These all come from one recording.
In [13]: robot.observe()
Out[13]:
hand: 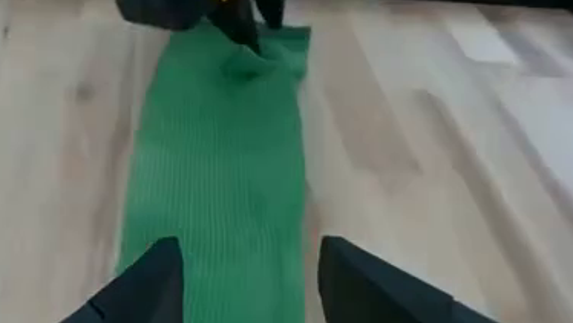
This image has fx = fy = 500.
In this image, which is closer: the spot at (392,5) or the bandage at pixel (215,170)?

The bandage at pixel (215,170).

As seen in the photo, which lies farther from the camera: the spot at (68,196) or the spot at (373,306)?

The spot at (68,196).

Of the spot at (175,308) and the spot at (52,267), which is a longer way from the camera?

The spot at (52,267).

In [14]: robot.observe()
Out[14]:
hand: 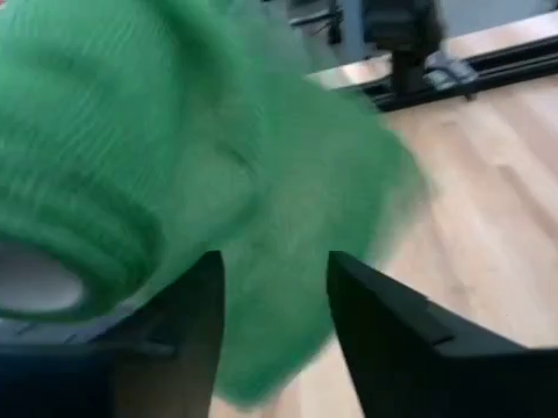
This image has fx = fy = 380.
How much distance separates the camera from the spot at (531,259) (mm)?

Approximately 395 millimeters.

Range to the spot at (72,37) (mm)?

Approximately 72 millimeters.

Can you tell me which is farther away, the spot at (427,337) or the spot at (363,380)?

The spot at (363,380).

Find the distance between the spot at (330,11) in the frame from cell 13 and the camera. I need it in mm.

Approximately 443 millimeters.

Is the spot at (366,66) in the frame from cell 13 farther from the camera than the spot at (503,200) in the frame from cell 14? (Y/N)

N.

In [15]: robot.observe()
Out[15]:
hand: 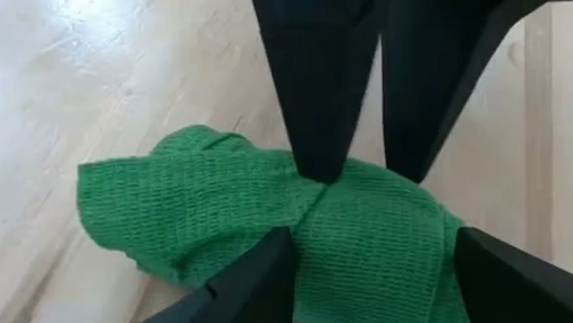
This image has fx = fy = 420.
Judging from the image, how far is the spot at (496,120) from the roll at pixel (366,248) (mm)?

Approximately 111 millimeters.

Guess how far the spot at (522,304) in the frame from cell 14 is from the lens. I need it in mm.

Approximately 366 millimeters.

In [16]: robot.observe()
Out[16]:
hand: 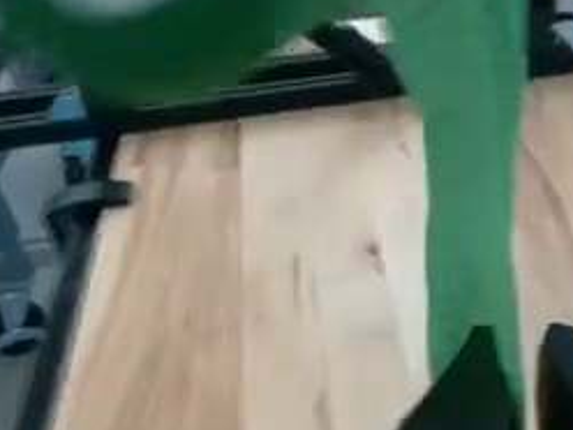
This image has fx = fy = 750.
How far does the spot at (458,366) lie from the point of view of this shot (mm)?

Approximately 86 millimeters.

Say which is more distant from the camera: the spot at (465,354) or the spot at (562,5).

The spot at (562,5).

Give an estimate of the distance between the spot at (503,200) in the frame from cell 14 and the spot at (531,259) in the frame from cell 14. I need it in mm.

Approximately 82 millimeters.

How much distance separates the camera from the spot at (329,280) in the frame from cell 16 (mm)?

Approximately 477 millimeters.

